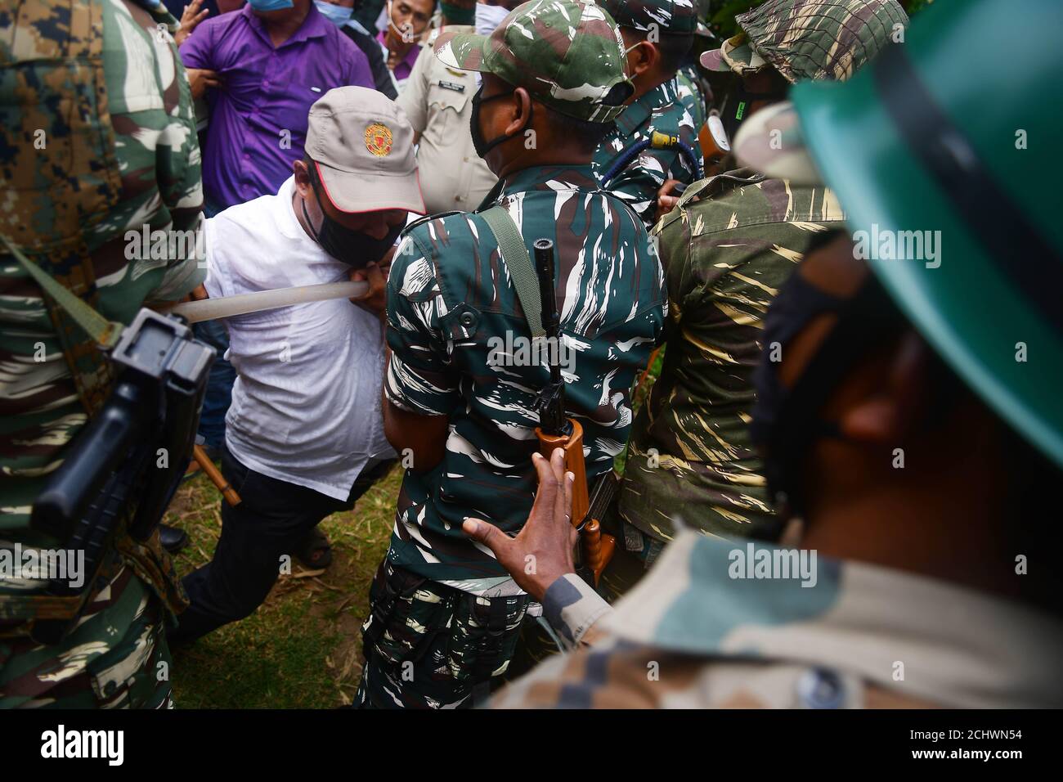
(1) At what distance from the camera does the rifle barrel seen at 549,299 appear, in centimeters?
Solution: It's 176.9 cm away.
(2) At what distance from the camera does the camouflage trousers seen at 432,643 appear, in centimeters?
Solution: It's 204.5 cm away.
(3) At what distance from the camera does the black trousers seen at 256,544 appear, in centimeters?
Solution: It's 233.5 cm away.
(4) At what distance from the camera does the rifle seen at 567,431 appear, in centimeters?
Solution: It's 186.8 cm away.
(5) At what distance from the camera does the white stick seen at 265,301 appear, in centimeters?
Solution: It's 207.4 cm away.
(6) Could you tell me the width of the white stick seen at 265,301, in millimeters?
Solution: I'd put it at 33 mm.
